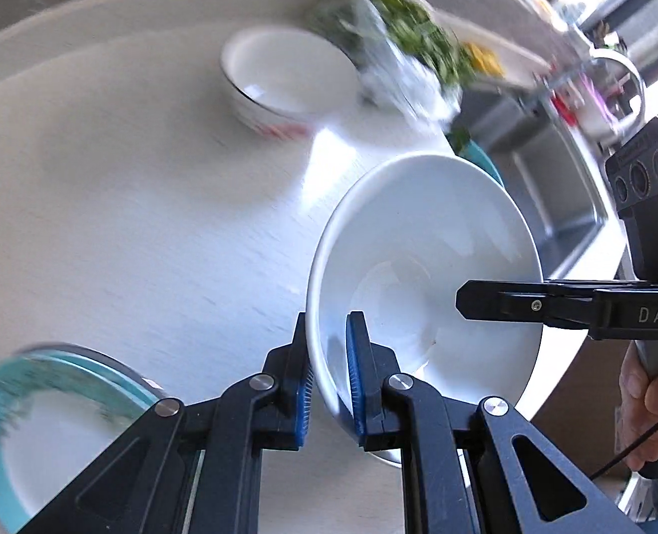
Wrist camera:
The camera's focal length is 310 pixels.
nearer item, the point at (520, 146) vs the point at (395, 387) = the point at (395, 387)
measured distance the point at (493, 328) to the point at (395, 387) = 0.114 metres
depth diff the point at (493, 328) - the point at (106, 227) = -0.062 metres
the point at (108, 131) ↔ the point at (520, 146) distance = 1.224 metres
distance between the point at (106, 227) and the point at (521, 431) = 0.303 metres
